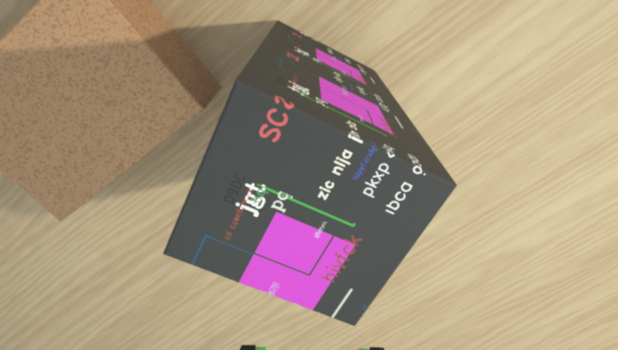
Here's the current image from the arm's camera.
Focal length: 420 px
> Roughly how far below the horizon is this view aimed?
~65 degrees.
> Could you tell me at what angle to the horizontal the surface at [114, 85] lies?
~0 degrees.
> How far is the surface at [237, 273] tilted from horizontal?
~0 degrees.
